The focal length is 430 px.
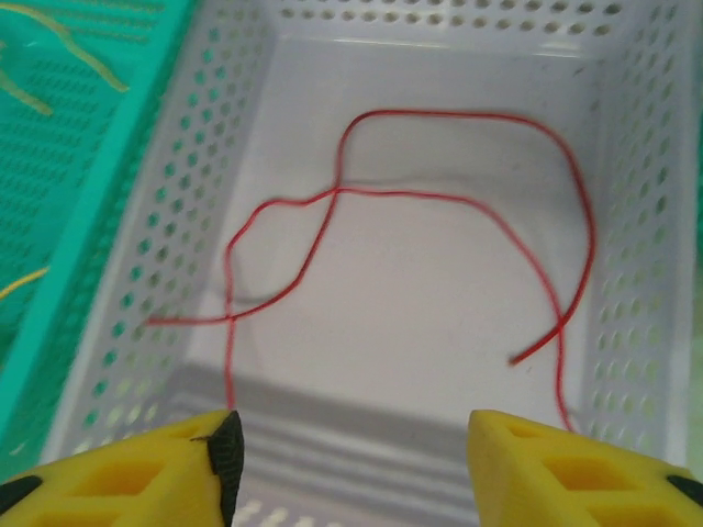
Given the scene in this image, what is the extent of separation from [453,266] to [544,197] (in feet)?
0.233

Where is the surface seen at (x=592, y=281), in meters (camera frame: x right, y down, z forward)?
(0.138, 0.008, 0.245)

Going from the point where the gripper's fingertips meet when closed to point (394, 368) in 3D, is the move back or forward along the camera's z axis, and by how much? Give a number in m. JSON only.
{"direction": "forward", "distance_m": 0.162}

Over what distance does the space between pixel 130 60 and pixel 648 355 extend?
391mm

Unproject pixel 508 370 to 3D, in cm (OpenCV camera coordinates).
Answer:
(8.9, 5.8, 24.5)

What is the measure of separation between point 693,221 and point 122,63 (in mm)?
387

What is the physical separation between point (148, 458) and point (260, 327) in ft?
0.668

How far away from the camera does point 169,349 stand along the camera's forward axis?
26.1 cm

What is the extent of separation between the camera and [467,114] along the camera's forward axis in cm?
28.5

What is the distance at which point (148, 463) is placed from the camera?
0.071m

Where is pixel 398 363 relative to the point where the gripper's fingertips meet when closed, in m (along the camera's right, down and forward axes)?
(0.027, 0.021, 0.162)

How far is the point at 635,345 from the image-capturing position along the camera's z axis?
190mm

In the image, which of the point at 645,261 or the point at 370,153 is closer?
the point at 645,261

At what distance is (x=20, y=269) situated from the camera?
1.018 feet

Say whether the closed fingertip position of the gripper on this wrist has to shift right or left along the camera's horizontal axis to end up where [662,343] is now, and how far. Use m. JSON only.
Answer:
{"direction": "right", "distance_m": 0.122}

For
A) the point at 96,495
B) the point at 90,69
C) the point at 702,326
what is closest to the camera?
the point at 96,495

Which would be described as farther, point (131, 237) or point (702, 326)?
point (131, 237)

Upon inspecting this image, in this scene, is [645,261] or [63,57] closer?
[645,261]

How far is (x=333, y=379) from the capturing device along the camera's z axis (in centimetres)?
25.9

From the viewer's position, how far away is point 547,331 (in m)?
0.246

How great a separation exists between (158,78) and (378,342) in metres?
0.183

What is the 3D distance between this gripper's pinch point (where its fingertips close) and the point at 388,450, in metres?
0.168

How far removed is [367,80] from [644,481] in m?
0.293

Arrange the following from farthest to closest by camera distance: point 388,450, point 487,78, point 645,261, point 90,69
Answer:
point 90,69 → point 487,78 → point 388,450 → point 645,261

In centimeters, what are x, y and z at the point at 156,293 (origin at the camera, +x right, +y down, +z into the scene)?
(-10.9, 1.4, 24.1)

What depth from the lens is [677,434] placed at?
0.155m

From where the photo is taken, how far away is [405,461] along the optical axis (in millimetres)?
242
